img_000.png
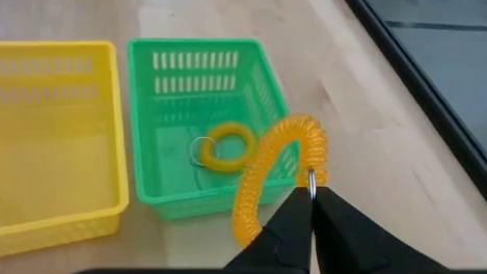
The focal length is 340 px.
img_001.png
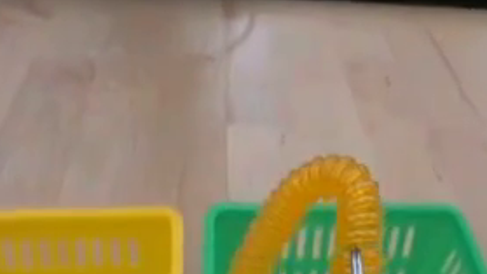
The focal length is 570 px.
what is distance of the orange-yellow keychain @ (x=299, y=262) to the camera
9.6 inches
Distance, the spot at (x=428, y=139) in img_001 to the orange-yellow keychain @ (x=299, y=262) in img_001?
6.9 inches
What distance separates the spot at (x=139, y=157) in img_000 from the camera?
8.3 inches
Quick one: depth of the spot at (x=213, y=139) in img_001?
14.4 inches
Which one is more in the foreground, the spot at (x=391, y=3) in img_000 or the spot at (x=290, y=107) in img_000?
The spot at (x=290, y=107) in img_000
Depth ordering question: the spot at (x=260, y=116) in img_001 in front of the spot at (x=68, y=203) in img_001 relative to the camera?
No
